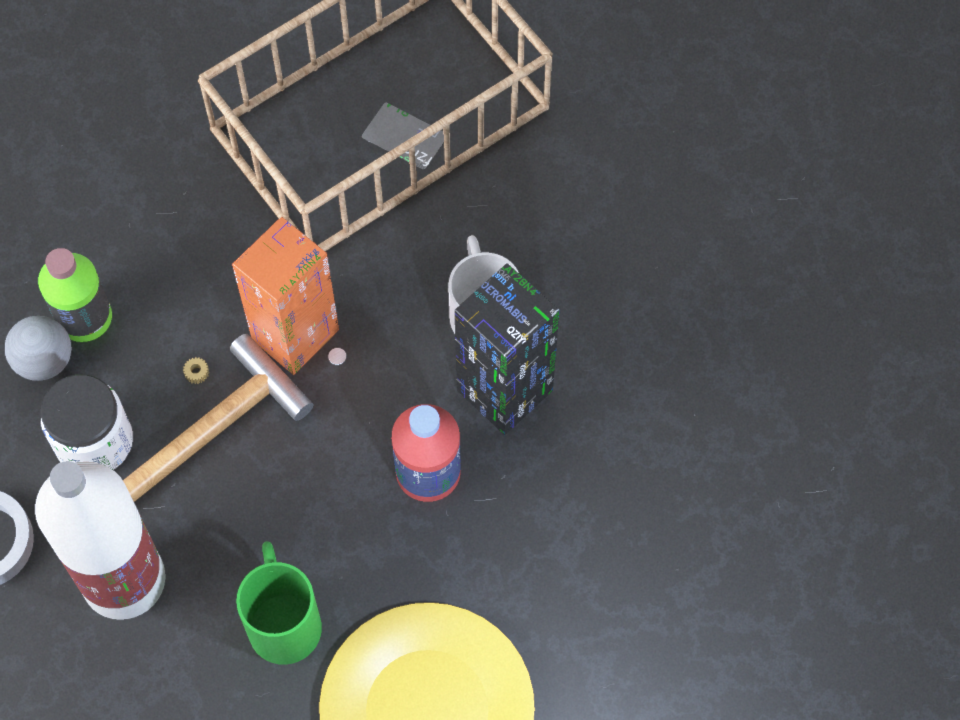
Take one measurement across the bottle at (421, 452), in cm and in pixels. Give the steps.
Real span ~ 6.6 cm
Endpoints: (394, 453), (459, 451)
Span in pixels = sqrt((459 - 394)**2 + (453 - 451)**2) = 65 px
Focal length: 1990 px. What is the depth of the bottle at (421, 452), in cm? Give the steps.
Depth = focal length * real span / span in pixels = 1990 * 6.6 / 65 = 202.1 cm
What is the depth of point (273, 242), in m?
2.030
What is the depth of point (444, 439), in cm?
201.9
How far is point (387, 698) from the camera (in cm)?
203.2
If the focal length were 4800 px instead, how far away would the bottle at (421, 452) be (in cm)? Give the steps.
Depth = focal length * real span / span in pixels = 4800 * 6.6 / 65 = 487.4 cm
